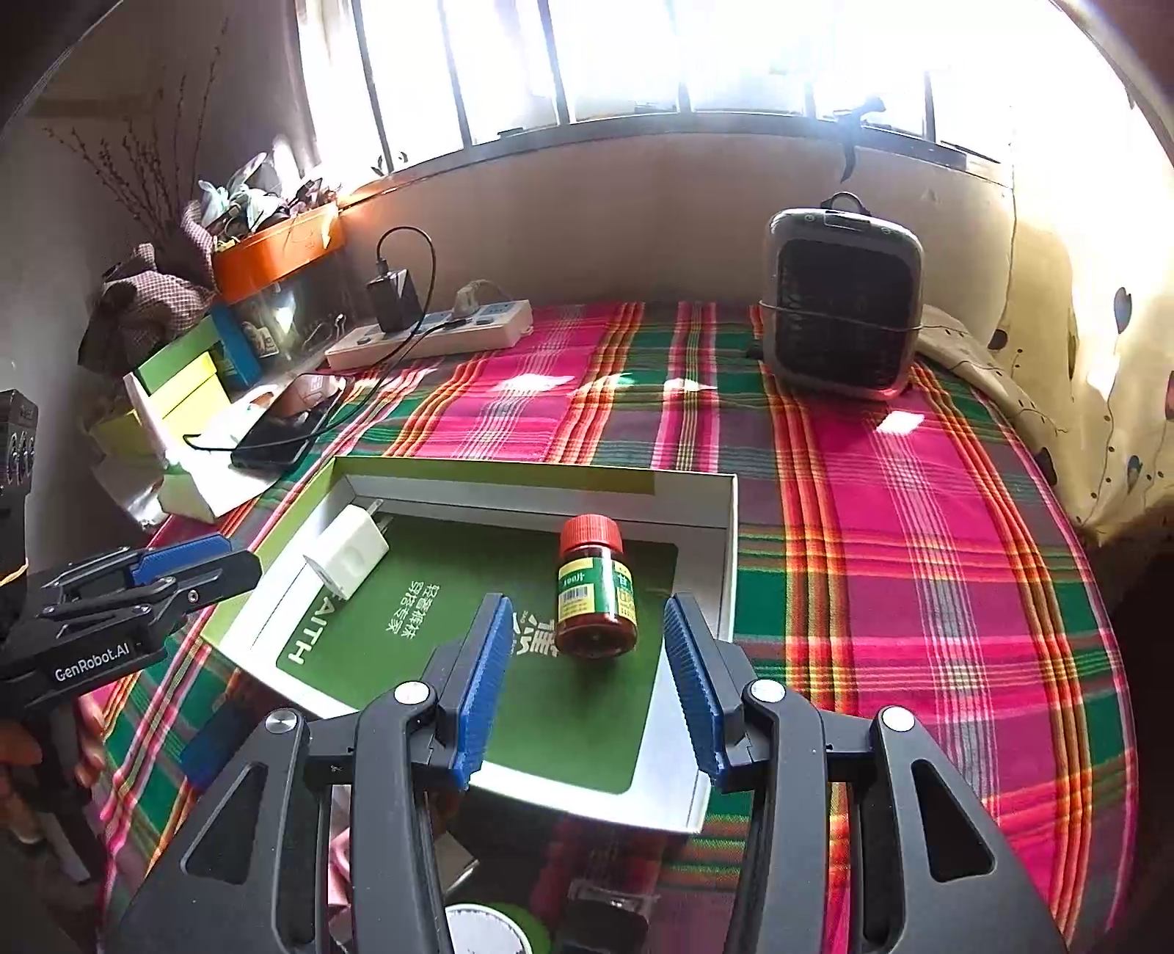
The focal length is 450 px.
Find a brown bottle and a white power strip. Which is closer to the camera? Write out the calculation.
Brown bottle: at (596, 601), depth ≈ 16.2 cm
White power strip: at (495, 326), depth ≈ 41.8 cm
Depths: 16.2 < 41.8
Closer: brown bottle
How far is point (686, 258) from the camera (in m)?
0.455
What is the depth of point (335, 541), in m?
0.205
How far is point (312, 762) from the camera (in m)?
0.061
